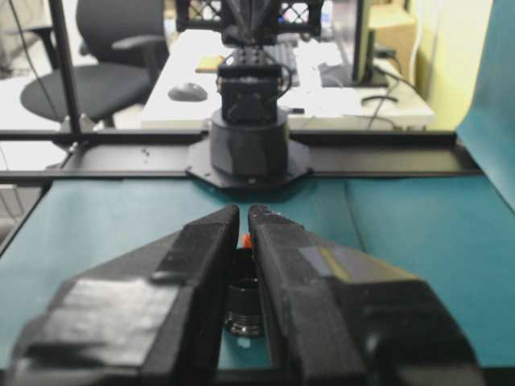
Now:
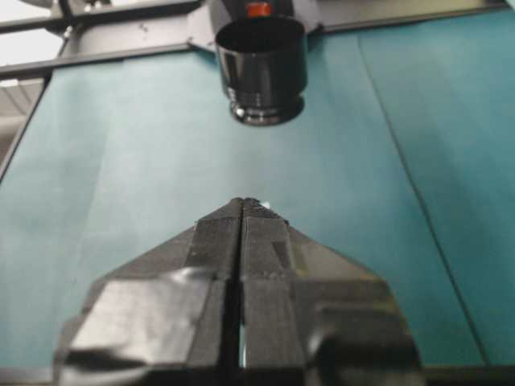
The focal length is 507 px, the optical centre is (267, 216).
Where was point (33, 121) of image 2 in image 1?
[26, 224]
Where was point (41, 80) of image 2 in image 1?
[39, 189]
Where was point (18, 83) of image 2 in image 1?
[15, 187]
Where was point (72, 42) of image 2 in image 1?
[76, 157]
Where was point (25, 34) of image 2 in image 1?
[32, 144]
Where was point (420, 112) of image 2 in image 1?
[400, 260]
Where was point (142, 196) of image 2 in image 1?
hidden
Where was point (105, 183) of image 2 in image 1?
hidden
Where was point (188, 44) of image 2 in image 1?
[187, 172]
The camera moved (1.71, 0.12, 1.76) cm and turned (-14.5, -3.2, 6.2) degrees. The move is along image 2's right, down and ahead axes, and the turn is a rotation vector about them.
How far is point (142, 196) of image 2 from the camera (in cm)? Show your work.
Same point in image 1: hidden, so can't triangulate
Depth by eye ≈ 54.8 cm
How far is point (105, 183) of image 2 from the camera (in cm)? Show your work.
Same point in image 1: hidden, so can't triangulate
Depth by eye ≈ 57.2 cm
